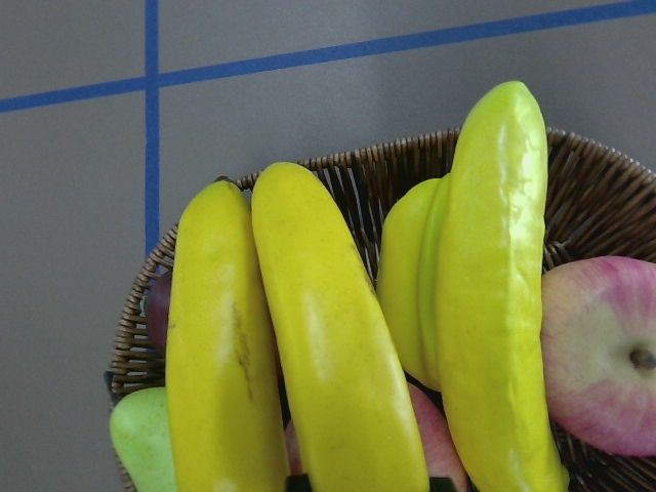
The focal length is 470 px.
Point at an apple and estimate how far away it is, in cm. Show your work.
Position in the image: (598, 299)
Opposite edges: (598, 257), (598, 448)
Apparent span = 448 - 257 = 191 px
Physical span ≈ 7.5 cm
Distance = focal length * physical span / apparent span = 470 * 7.5 / 191 = 18.5 cm
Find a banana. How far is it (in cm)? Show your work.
Position in the image: (344, 379)
Opposite edges: (278, 343), (384, 319)
Apparent span = sqrt((384 - 278)^2 + (343 - 319)^2) = 109 px
Physical span ≈ 2.9 cm
Distance = focal length * physical span / apparent span = 470 * 2.9 / 109 = 12.5 cm
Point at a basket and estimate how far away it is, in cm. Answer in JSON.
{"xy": [600, 194], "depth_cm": 24.3}
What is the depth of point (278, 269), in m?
0.133
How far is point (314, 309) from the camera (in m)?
0.124
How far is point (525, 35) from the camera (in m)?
0.292
